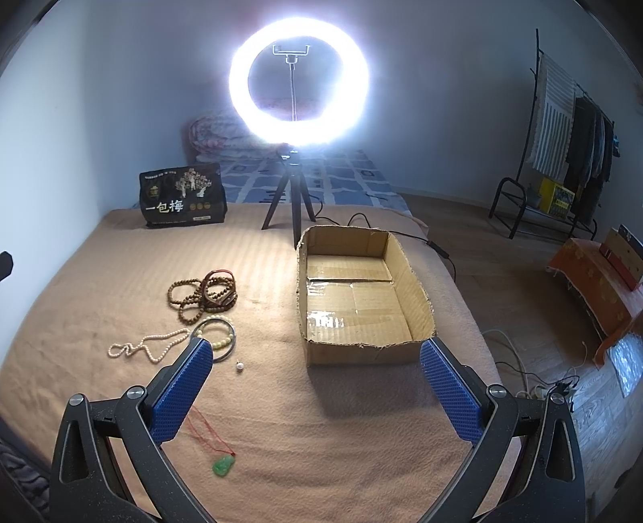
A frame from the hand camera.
what is distance between the surface at (459, 147) and the surface at (466, 165)
(a) 0.3 feet (b) 0.6 feet
(b)
what depth is the surface at (484, 100) at
(a) 7.1 feet (b) 4.0 feet
(b)
What depth would a depth sensor at the camera report for the surface at (383, 313)?
(a) 1.2 feet (b) 0.6 feet
(a)
Looking at this photo, what's the depth of the surface at (314, 451)?
(a) 1.2 feet (b) 0.2 feet (c) 0.7 feet (d) 0.4 feet
(c)
The surface at (466, 165): more than 8 feet from the lens or not?
(a) Yes (b) No
(b)
